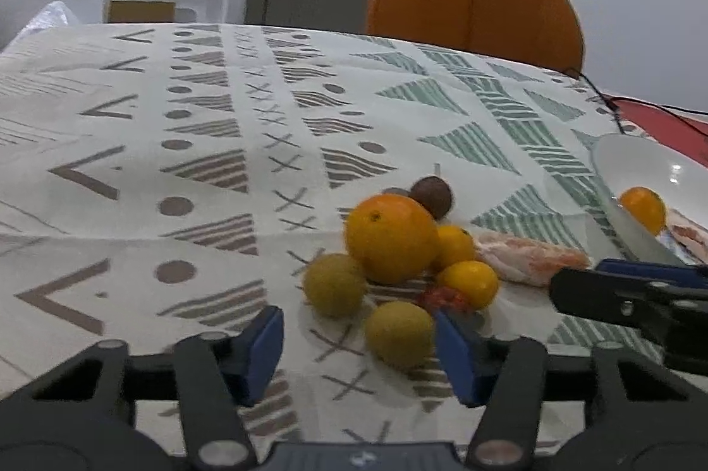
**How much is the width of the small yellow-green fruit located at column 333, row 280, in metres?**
0.026 m

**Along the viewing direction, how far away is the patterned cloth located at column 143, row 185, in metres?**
0.233 m

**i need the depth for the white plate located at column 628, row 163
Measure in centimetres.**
33.9 cm

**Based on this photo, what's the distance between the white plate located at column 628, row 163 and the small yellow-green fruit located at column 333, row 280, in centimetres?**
28.1 cm

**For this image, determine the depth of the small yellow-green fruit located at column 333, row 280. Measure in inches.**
7.4 in

